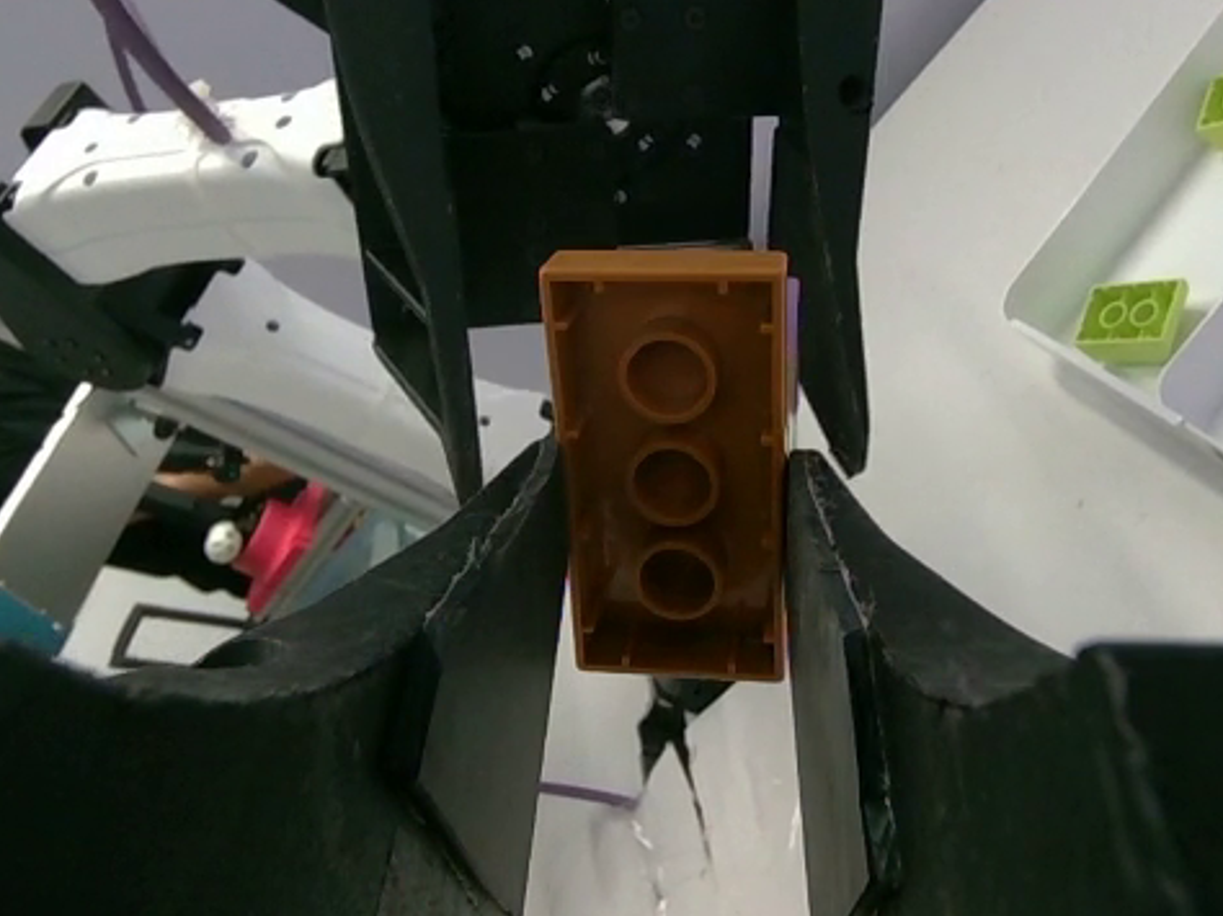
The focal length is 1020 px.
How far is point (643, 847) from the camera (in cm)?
57.7
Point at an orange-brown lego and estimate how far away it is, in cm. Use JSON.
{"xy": [661, 341], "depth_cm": 13.4}
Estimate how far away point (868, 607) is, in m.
0.086
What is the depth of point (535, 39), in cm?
23.5
